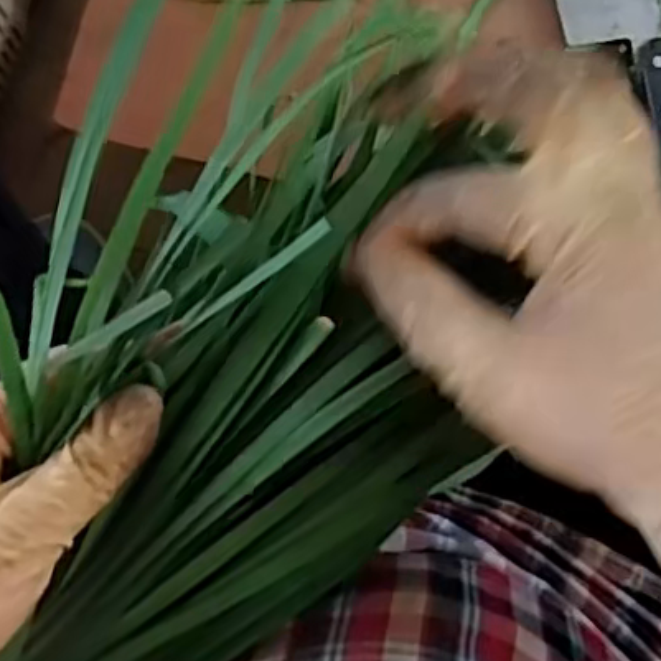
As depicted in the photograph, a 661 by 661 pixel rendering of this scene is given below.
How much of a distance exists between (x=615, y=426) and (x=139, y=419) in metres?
0.14

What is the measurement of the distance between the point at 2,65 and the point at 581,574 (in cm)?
59.5

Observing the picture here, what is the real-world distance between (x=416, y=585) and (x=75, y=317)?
0.16 metres

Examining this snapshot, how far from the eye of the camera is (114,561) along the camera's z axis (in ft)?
0.97

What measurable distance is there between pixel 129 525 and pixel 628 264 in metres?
0.17

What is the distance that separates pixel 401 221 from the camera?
0.27 metres

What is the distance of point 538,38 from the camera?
57.0 centimetres

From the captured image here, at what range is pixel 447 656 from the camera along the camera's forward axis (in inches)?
12.62

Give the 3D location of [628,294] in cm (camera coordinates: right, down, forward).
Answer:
(7.7, -0.9, 23.7)

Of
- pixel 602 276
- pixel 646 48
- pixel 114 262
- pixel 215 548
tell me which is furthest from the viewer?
pixel 646 48

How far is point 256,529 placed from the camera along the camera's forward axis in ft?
0.99

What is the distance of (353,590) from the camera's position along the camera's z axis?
346mm

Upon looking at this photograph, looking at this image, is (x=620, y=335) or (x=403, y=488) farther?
(x=403, y=488)

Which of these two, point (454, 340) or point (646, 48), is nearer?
point (454, 340)

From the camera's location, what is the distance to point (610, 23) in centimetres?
56.1

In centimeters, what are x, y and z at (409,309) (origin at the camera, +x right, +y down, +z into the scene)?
(2.2, -0.6, 26.3)

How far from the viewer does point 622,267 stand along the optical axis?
236mm

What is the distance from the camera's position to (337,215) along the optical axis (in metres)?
0.28

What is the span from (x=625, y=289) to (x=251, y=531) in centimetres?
14.1

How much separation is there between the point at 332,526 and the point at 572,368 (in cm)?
10.6

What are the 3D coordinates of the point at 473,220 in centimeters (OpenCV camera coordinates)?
(4.0, -3.1, 25.7)

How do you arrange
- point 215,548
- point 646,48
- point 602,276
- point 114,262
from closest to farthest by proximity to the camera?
1. point 602,276
2. point 114,262
3. point 215,548
4. point 646,48

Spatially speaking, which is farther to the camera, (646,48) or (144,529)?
(646,48)
